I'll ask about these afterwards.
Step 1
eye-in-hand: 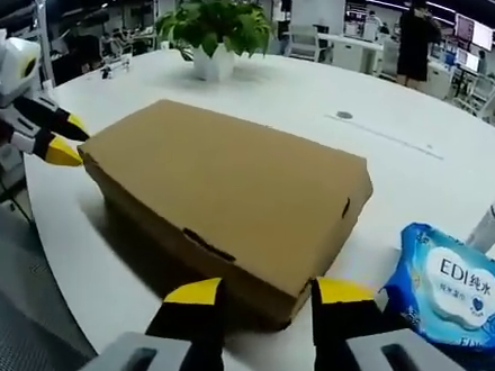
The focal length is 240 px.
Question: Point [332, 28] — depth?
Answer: That's 4221 mm.

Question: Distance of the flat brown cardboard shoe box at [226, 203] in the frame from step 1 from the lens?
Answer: The camera is 162 mm from the flat brown cardboard shoe box at [226, 203] in the frame from step 1.

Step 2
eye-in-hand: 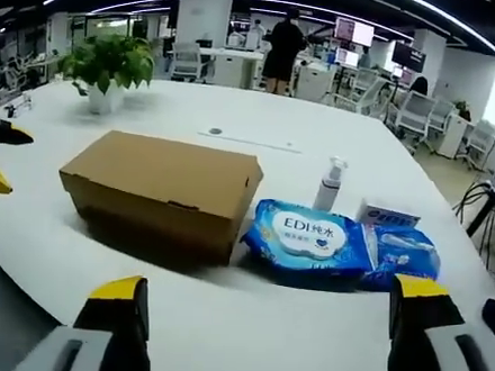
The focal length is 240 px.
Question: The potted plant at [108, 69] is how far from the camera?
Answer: 613 mm from the camera.

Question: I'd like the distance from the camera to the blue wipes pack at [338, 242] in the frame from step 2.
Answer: I'd say 318 mm.

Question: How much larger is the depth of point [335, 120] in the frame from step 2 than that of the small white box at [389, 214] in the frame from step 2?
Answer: Approximately 565 mm.

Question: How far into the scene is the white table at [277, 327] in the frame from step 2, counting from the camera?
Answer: About 245 mm from the camera.

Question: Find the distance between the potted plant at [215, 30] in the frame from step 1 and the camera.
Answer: The potted plant at [215, 30] in the frame from step 1 sits about 578 mm away.

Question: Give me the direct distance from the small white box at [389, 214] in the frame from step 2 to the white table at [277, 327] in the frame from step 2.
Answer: Roughly 262 mm.

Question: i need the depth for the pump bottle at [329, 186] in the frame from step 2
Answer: It's 357 mm away.

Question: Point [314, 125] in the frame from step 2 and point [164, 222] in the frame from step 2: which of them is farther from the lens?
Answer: It would be point [314, 125] in the frame from step 2.

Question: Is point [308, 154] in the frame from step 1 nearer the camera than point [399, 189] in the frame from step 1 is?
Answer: Yes.

